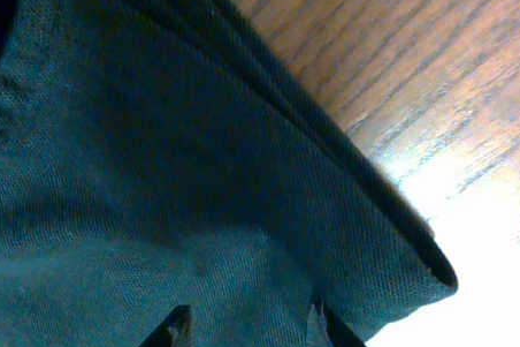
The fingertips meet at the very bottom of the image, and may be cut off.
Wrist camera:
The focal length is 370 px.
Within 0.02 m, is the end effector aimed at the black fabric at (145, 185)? no
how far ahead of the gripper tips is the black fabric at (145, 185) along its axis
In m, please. roughly 0.025 m
